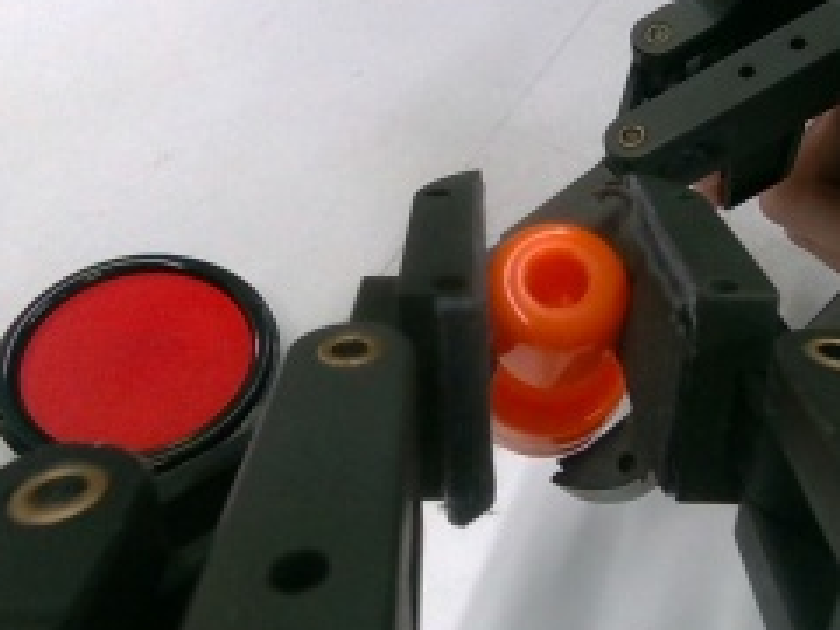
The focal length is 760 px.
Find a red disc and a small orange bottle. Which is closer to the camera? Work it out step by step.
Red disc: pixel (141, 355), depth: about 19.2 cm
Small orange bottle: pixel (558, 285), depth: about 10.6 cm
Comparison: 10.6 < 19.2
Answer: small orange bottle
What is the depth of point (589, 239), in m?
0.105
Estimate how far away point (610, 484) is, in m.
0.112
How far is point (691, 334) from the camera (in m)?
0.083
